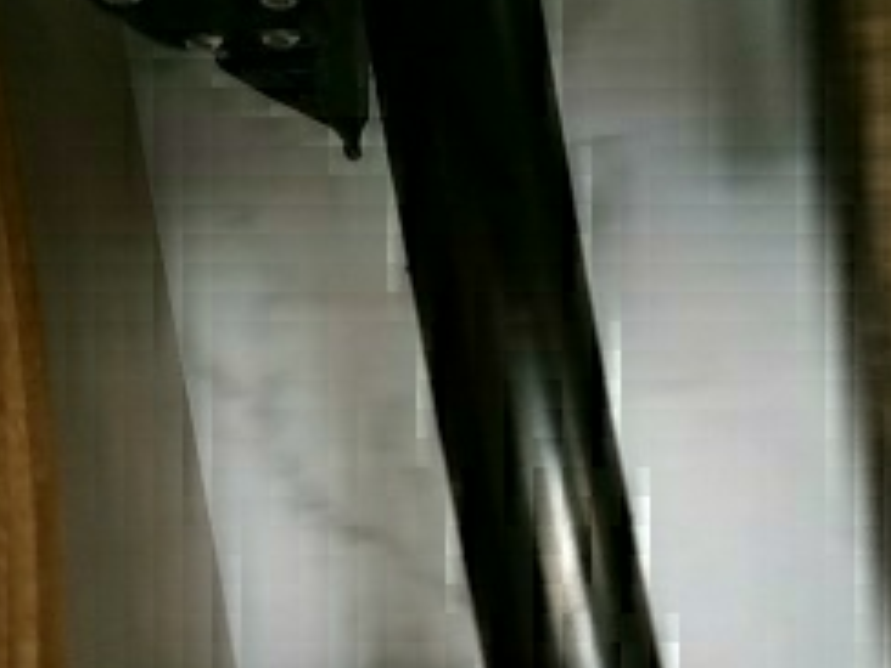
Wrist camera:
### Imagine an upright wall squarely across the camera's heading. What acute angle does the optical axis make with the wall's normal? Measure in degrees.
87 deg

